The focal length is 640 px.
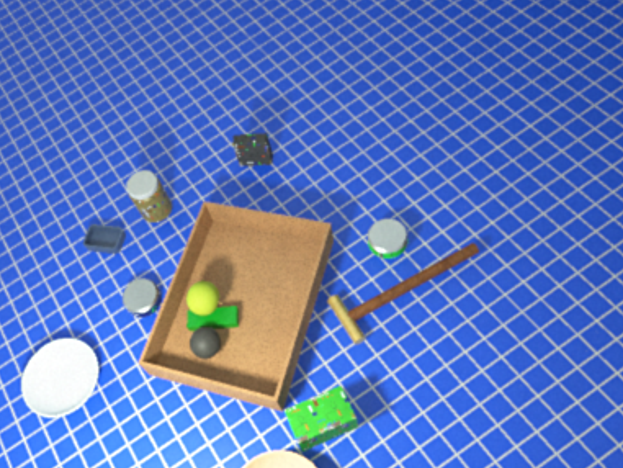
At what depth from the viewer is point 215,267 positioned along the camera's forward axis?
1442 mm

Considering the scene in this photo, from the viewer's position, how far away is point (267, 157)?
1.548m

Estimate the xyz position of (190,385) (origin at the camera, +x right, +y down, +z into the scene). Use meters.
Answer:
(-0.250, 0.314, 1.298)

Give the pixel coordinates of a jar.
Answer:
(149,197)

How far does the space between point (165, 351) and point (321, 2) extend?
3.541 feet

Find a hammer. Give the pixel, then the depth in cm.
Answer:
(394, 292), 133.8 cm

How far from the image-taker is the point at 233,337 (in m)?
1.349

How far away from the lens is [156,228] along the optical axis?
151.9cm

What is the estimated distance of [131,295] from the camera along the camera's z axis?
1393mm

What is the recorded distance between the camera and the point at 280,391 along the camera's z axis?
47.71 inches

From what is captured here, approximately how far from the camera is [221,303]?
1333mm

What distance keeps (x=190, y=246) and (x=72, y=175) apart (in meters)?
0.462

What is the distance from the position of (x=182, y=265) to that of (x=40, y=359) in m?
0.372

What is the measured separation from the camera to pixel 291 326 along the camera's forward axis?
1.348 meters

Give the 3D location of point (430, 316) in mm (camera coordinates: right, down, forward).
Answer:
(242, 169, 1329)

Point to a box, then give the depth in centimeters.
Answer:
(252, 149), 152.2 centimeters

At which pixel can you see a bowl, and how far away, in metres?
[59, 378], 1.344 metres
